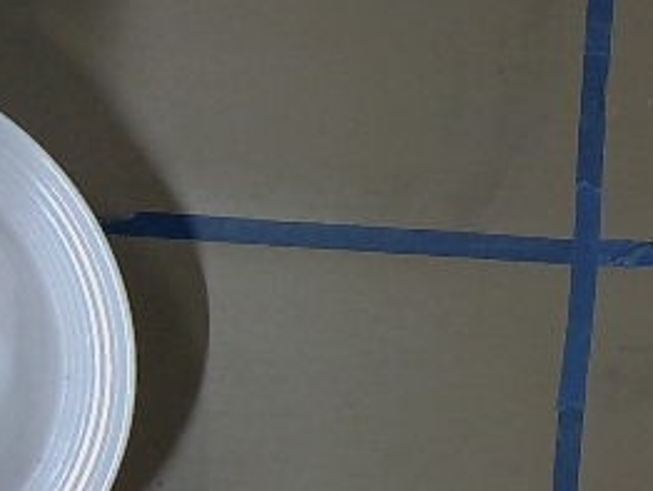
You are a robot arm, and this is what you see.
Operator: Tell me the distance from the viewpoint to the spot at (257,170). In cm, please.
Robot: About 45.2cm.
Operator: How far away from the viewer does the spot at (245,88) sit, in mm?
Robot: About 448mm.
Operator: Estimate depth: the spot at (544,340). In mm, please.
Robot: About 445mm.
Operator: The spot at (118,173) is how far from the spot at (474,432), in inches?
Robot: About 6.7in.
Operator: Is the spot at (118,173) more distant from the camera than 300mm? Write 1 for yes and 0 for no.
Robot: 1
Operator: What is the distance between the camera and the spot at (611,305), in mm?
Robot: About 438mm.
